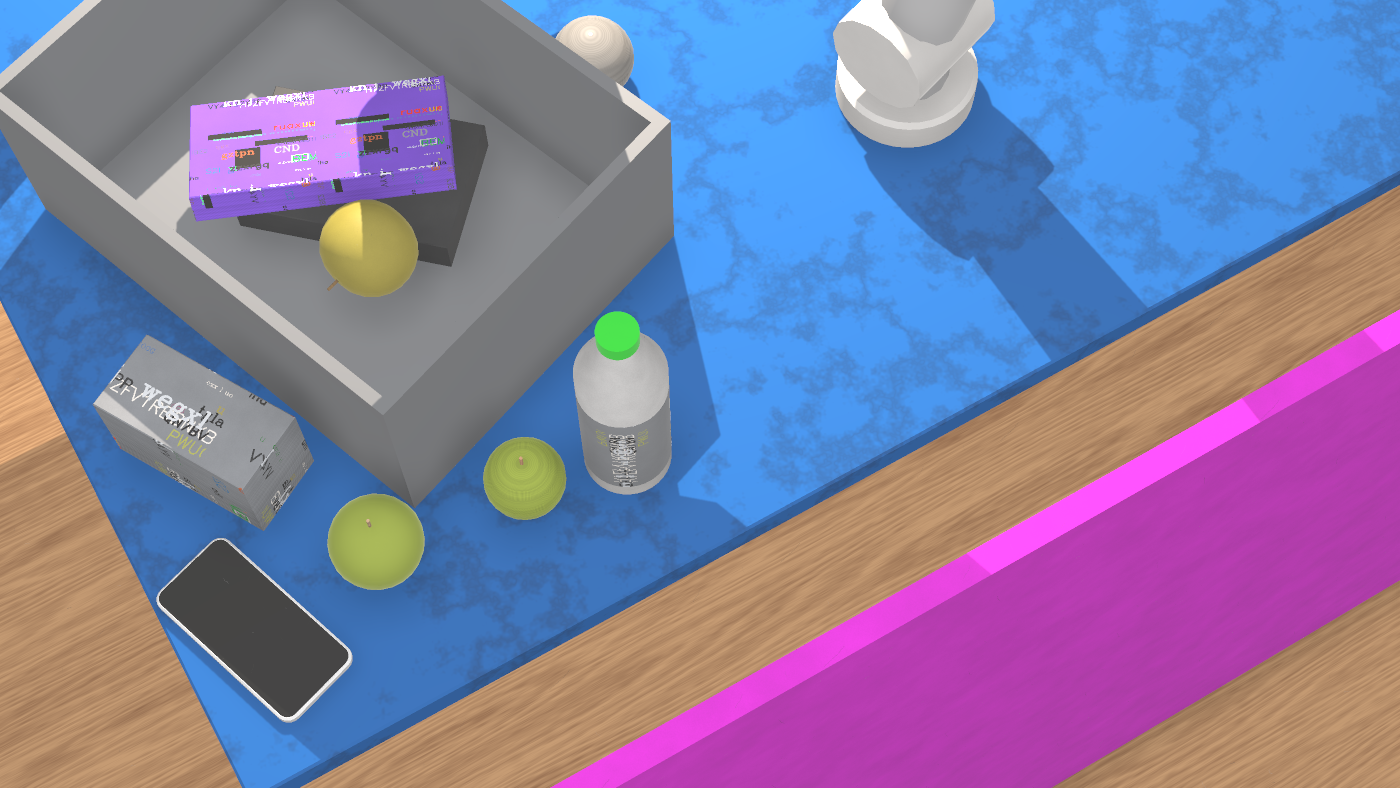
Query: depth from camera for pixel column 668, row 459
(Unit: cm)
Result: Around 159 centimeters.
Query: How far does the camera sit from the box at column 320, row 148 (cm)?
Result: Around 161 centimeters.
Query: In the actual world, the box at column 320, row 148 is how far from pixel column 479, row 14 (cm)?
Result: Around 16 centimeters.
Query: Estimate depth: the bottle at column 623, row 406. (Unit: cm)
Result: Around 146 centimeters.
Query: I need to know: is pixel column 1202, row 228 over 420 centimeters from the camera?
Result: No.
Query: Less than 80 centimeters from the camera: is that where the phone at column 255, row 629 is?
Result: No.
